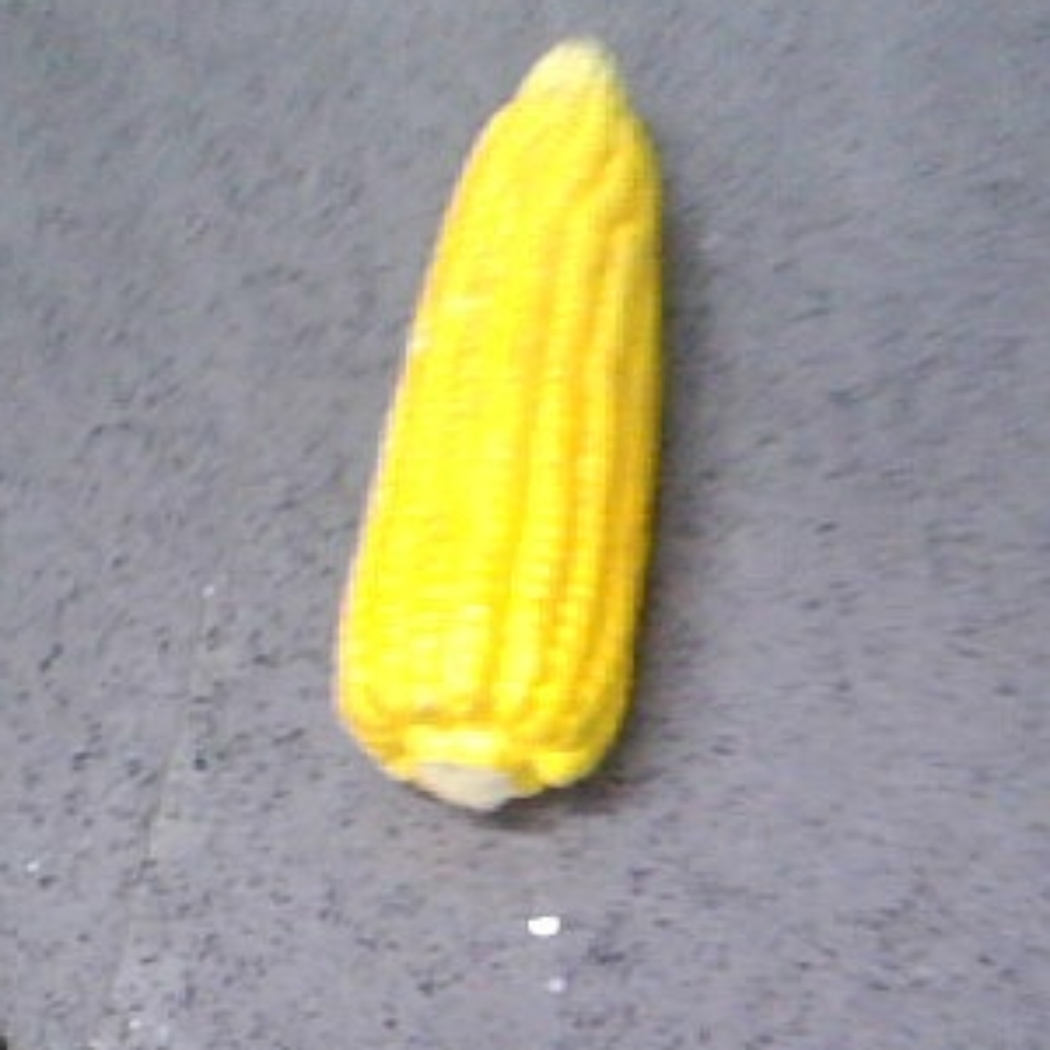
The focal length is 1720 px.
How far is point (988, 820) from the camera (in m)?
0.32
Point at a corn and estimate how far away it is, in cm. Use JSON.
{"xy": [491, 607], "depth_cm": 28.8}
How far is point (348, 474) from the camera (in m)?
0.36
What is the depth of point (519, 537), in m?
0.30
